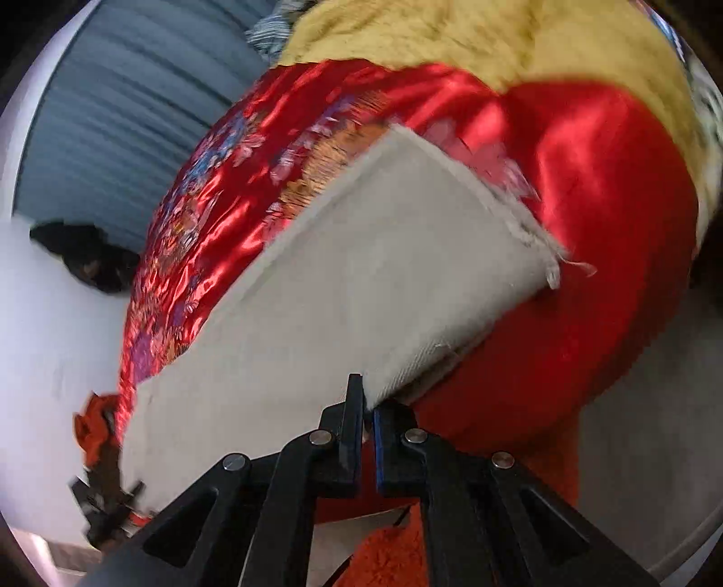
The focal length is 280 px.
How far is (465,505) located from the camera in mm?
50

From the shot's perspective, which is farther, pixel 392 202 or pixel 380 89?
pixel 380 89

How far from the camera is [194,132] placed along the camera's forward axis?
5.809ft

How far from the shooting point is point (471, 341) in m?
0.105

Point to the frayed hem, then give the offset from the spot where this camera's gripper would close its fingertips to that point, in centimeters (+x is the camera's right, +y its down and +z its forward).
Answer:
(519, 216), offset (6.4, -7.5, -2.8)

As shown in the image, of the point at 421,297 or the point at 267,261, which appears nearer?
the point at 421,297

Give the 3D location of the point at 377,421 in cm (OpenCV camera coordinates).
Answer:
(0.5, 3.9, 9.1)

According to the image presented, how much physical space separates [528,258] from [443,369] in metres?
0.055

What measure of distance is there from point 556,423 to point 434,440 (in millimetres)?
52

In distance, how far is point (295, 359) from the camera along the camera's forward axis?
15.8 centimetres

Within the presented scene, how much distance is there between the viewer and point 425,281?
119 millimetres

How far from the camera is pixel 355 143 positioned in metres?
0.197

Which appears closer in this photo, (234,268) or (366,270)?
(366,270)

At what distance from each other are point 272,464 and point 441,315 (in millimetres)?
81

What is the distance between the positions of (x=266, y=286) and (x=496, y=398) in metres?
0.166

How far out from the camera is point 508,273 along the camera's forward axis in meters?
0.095

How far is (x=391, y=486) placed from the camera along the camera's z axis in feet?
0.213

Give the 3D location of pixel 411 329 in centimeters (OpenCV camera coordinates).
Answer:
(1.9, 0.9, 11.5)
